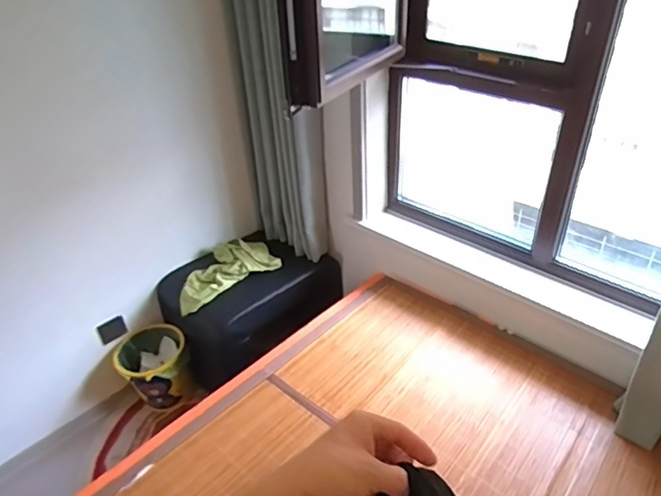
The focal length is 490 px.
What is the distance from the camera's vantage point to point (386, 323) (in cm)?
162.5

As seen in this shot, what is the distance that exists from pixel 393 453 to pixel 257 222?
190.6cm

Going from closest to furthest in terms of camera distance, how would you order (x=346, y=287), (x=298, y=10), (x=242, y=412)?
(x=298, y=10), (x=242, y=412), (x=346, y=287)

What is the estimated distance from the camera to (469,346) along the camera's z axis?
4.997 ft

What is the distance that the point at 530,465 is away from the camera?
117.6cm

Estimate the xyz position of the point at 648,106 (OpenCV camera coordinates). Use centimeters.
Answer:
(117.4, -52.4, 167.9)

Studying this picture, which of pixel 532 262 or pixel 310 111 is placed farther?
pixel 310 111

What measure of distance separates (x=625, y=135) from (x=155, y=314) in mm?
1880

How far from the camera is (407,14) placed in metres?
1.58

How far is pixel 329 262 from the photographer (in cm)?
204.6

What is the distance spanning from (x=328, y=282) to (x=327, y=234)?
0.712 ft

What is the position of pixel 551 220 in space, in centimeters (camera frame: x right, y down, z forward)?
(70.0, -8.7, 147.6)

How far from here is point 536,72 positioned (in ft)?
4.67

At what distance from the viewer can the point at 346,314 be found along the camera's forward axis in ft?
5.48

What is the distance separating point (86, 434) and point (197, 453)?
31.57 inches

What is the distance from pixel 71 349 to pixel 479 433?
142.6 centimetres

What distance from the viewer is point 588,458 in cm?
117.8

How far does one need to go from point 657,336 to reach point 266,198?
1.58 metres

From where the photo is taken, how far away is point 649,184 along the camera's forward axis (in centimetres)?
175.0

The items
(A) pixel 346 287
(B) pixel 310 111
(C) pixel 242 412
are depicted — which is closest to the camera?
(C) pixel 242 412

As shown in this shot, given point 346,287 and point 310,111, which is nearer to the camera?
point 310,111

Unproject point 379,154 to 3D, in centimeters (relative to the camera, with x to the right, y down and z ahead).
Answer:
(19.4, -35.7, 185.9)
